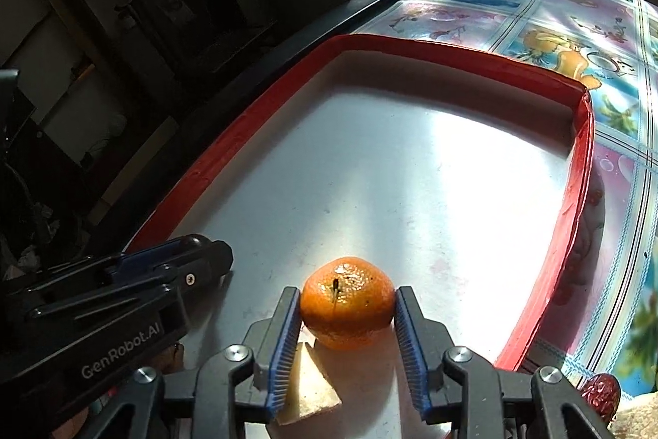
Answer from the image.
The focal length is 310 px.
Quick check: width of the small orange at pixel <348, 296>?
Roughly 3.2 centimeters

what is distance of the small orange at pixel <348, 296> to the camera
Roughly 9.4 centimeters

